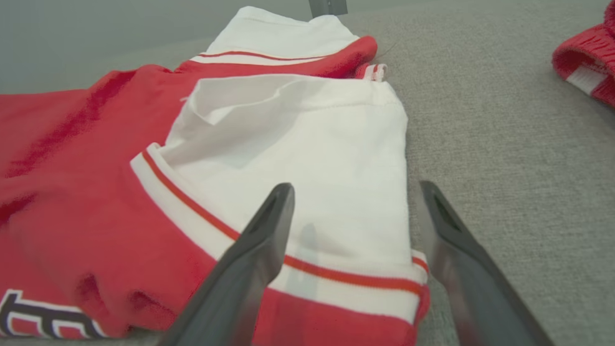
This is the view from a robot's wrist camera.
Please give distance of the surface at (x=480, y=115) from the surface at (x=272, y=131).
Approximately 0.122 meters.
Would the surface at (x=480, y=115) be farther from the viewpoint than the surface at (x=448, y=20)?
No.
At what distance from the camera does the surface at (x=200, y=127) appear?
Approximately 0.159 meters.
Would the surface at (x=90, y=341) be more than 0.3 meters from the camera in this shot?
No.
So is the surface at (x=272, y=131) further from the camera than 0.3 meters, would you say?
No.
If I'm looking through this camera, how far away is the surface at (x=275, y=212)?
Approximately 0.093 meters.
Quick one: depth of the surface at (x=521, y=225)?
Approximately 0.125 meters.
